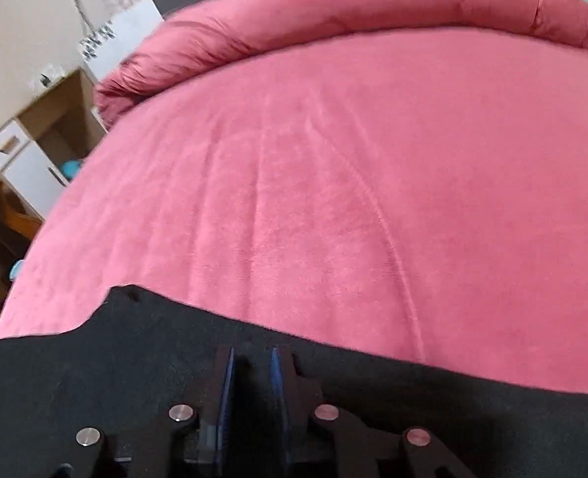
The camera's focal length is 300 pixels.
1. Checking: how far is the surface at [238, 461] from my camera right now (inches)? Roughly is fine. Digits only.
4
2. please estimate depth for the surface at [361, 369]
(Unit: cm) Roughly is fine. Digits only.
12
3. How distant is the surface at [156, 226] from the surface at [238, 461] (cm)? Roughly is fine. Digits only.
21
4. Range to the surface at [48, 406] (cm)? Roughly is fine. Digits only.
13
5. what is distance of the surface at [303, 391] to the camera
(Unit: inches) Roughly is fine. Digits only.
3
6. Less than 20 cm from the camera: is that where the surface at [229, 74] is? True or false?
False
